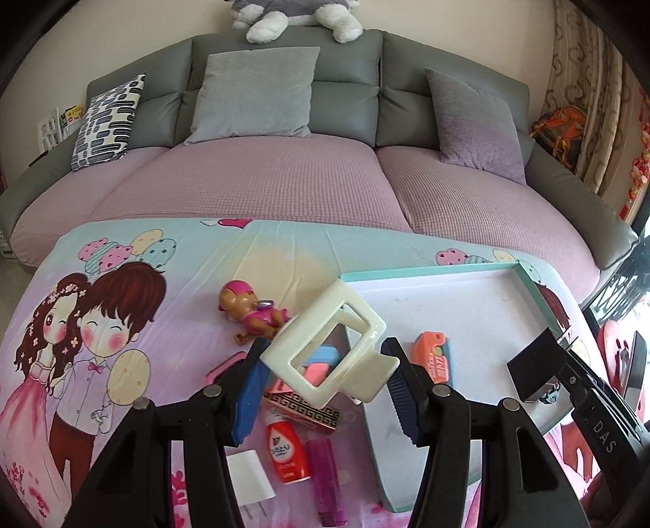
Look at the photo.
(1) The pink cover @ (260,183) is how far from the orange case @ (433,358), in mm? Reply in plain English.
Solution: The Euclidean distance from the orange case @ (433,358) to the pink cover @ (260,183) measures 419 mm.
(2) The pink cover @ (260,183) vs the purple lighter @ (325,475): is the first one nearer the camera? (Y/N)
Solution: N.
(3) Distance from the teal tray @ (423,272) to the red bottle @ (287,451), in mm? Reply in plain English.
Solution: Straight-line distance, the red bottle @ (287,451) to the teal tray @ (423,272): 233 mm.
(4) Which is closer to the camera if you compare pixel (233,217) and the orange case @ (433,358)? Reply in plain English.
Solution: Weighing pixel (233,217) against the orange case @ (433,358) for camera distance, the nearer is the orange case @ (433,358).
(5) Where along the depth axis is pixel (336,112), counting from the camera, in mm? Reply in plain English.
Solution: The camera sees pixel (336,112) at a depth of 707 mm.
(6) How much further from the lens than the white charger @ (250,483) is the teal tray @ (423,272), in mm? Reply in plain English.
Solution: The depth of the teal tray @ (423,272) minus the depth of the white charger @ (250,483) comes out to 147 mm.
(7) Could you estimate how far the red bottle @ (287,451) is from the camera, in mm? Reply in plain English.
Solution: Looking through the camera, the red bottle @ (287,451) is about 153 mm away.
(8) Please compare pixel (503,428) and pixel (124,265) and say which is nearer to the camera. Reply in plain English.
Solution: Comparing pixel (503,428) with pixel (124,265), the nearer to the camera is pixel (503,428).
